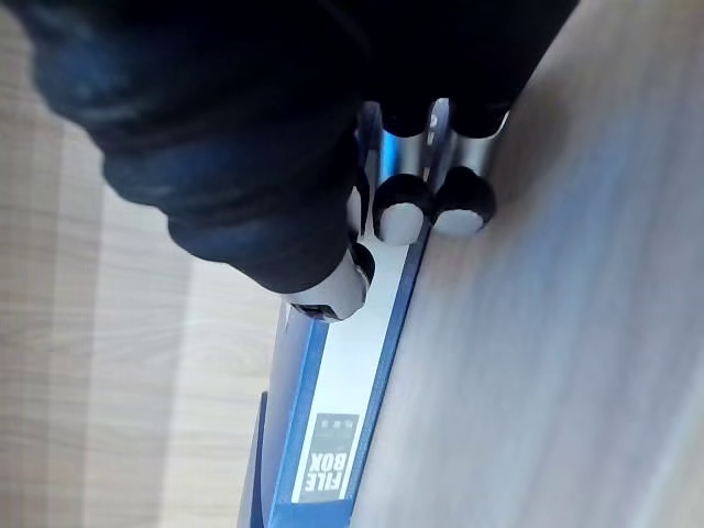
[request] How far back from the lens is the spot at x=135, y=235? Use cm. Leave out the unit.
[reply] 33.9
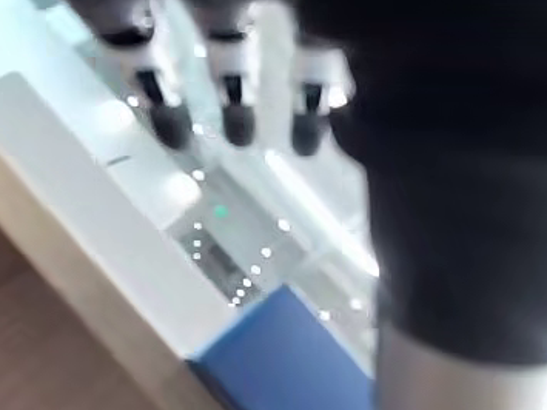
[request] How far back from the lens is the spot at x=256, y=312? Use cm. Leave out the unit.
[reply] 15.0
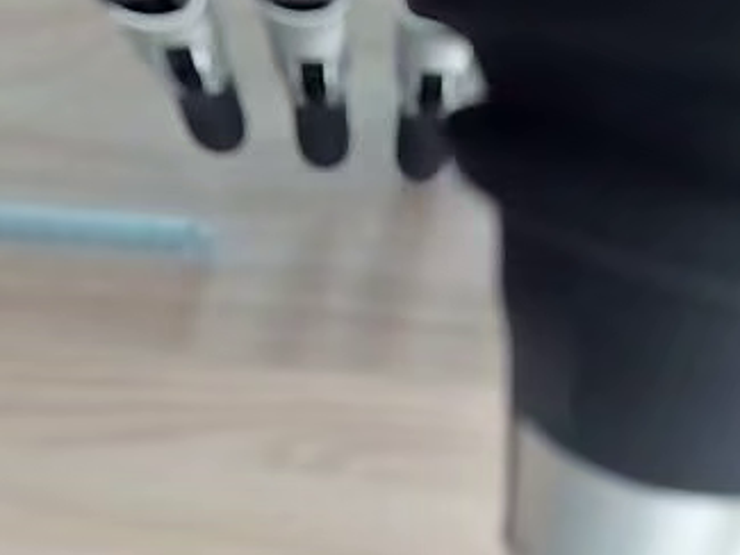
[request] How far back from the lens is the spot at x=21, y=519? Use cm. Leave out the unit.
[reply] 38.1
